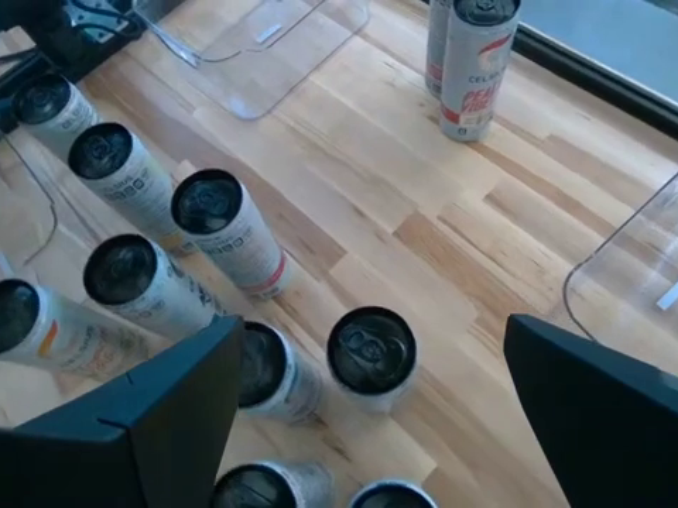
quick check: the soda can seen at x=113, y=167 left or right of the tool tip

Left

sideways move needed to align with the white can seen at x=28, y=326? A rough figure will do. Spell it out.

Left: twenty-two centimetres

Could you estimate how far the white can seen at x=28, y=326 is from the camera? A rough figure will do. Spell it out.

Thirty-one centimetres

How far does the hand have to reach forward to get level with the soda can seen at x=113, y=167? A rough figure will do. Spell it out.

Twenty-six centimetres

